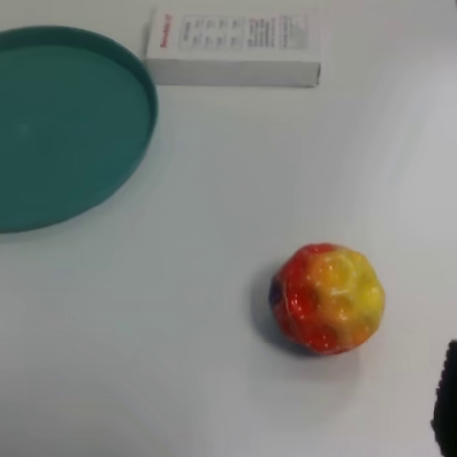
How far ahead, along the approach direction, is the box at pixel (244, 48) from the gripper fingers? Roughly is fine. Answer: Estimated 17 inches.
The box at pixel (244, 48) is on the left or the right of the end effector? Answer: Right, no doubt.
